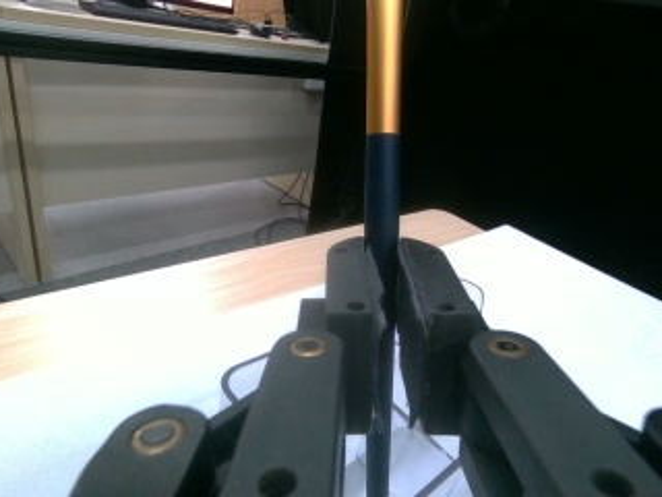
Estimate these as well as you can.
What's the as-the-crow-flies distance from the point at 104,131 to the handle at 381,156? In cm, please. Roughly 140.3 cm.
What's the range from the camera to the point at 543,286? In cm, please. Somewhere near 43.9 cm.
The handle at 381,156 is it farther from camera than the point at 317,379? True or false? true
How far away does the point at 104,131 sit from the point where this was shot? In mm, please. 1297 mm from the camera.
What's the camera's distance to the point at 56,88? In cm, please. It's about 116.6 cm away.
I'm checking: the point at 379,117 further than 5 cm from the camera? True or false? true
